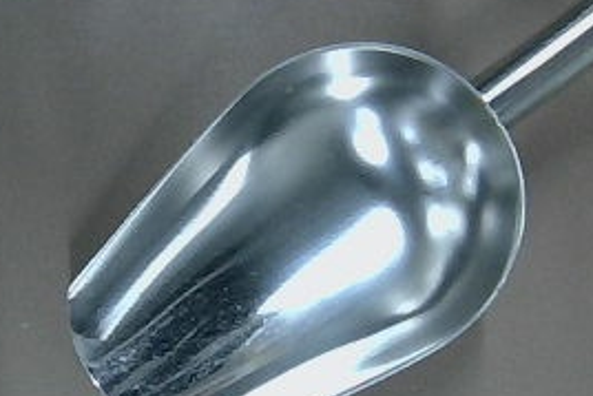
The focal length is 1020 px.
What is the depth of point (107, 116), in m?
0.346
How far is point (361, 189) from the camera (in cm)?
32.0
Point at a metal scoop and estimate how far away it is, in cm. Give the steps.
Pixel: (333, 233)
Endpoints: (334, 47), (520, 234)
Size in the image = √((520 - 334)² + (234 - 47)²) = 264 px
Physical size ≈ 7.9 cm
Depth = focal length × physical size / size in the image = 1020 × 7.9 / 264 = 30.5 cm
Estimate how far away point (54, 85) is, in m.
0.345
